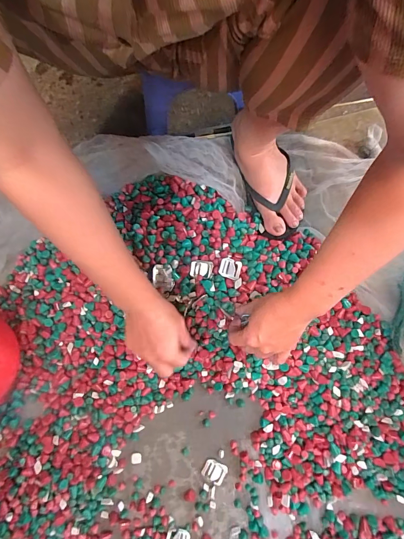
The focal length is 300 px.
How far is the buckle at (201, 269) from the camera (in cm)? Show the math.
Opposite edges: (190, 269), (212, 269)
Physical size ≈ 3.6 cm
Size in the image = 212 - 190 = 22 px
Depth = focal length · physical size / size in the image = 300 · 3.6 / 22 = 49.1 cm
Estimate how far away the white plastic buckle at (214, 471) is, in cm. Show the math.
Opposite edges: (203, 466), (225, 477)
Physical size ≈ 3.7 cm
Size in the image = √((225 - 203)² + (477 - 466)²) = 25 px
Depth = focal length · physical size / size in the image = 300 · 3.7 / 25 = 44.4 cm
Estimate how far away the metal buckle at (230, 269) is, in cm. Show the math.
Opposite edges: (219, 266), (240, 272)
Physical size ≈ 3.5 cm
Size in the image = √((240 - 219)² + (272 - 266)²) = 22 px
Depth = focal length · physical size / size in the image = 300 · 3.5 / 22 = 47.7 cm
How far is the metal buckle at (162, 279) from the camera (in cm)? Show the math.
Opposite edges: (163, 265), (163, 292)
Physical size ≈ 4.2 cm
Size in the image = 292 - 265 = 27 px
Depth = focal length · physical size / size in the image = 300 · 4.2 / 27 = 46.7 cm
